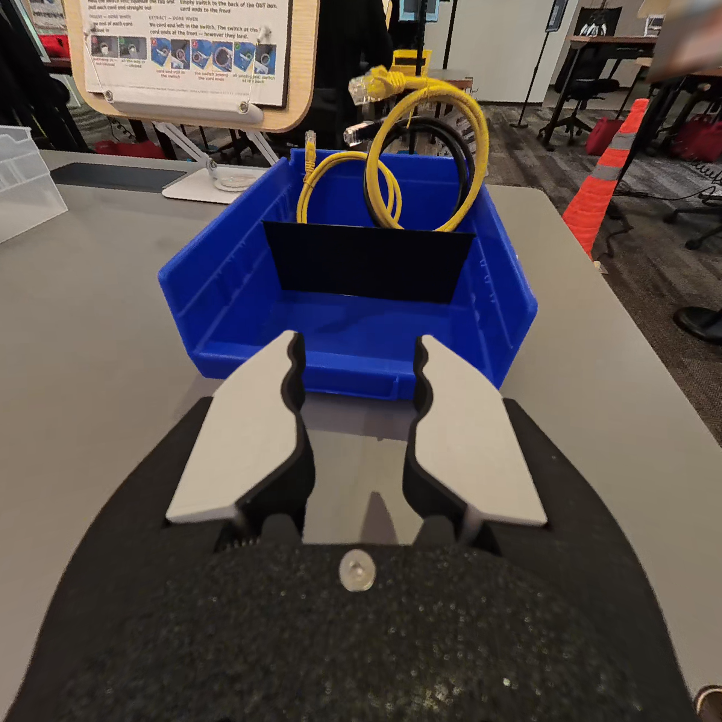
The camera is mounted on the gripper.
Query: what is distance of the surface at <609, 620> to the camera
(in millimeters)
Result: 47 mm
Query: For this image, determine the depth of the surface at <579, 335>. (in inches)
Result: 11.7 in
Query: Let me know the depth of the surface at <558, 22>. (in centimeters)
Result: 351.9 cm
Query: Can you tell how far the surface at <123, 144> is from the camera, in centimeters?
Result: 216.9 cm
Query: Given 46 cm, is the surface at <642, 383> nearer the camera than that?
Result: yep
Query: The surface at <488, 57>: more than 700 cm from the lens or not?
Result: nope
